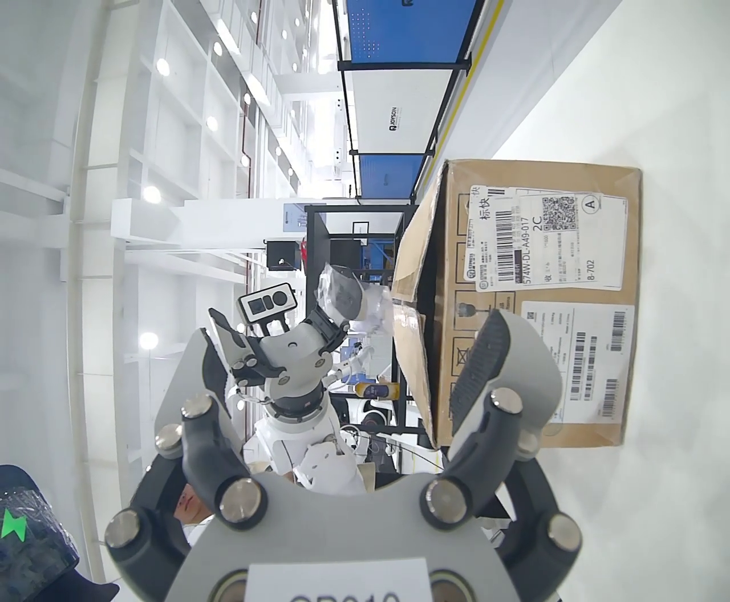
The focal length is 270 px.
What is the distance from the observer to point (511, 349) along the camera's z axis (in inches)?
3.24

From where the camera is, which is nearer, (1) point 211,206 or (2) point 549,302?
(2) point 549,302

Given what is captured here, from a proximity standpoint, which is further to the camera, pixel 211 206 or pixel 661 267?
pixel 211 206

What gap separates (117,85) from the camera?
3036mm

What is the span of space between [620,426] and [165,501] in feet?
1.04

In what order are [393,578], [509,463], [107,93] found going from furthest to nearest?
[107,93], [509,463], [393,578]

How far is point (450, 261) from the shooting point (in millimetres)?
222

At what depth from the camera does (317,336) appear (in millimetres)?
276

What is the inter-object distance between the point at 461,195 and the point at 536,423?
7.33 inches

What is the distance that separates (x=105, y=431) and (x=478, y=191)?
15.151 ft

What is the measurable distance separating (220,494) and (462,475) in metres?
0.06

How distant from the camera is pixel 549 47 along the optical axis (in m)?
1.23

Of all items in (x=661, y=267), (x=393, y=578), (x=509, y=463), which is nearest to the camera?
(x=393, y=578)

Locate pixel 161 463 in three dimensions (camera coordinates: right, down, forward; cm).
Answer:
(-5.4, 4.5, 7.3)

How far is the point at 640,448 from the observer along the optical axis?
20.8 cm

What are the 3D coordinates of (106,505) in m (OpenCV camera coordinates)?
(-3.055, 2.483, 3.098)

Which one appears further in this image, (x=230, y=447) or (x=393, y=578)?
(x=230, y=447)

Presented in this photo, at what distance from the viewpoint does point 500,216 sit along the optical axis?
8.55 inches

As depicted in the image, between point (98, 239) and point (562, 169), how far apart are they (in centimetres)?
458.7

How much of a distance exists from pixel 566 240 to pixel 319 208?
81.3cm

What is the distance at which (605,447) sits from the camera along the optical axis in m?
0.25

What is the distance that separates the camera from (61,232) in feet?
9.90

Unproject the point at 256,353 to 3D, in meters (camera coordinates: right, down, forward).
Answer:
(-0.092, 0.049, 0.247)
